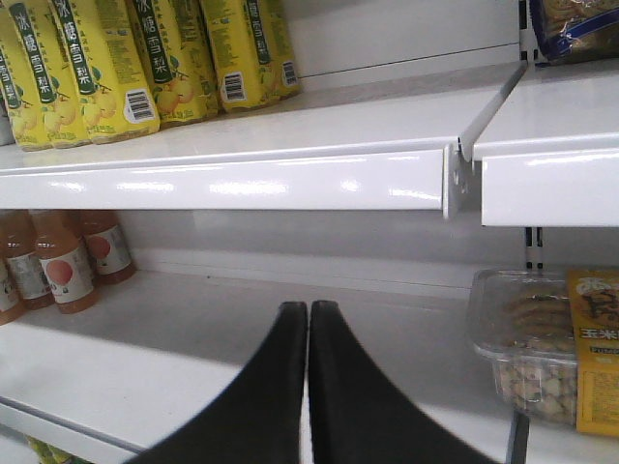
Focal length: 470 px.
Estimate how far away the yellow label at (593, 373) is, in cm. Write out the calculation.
Real size ≈ 15.2 cm
Endpoints: (593, 271), (593, 432)
Size in the image = 432 − 271 = 161 px
Depth = focal length × real size ÷ size in the image = 470 × 15.2 ÷ 161 = 44.4 cm
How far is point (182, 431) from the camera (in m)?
0.06
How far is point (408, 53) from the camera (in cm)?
54.7
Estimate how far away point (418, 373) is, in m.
0.53
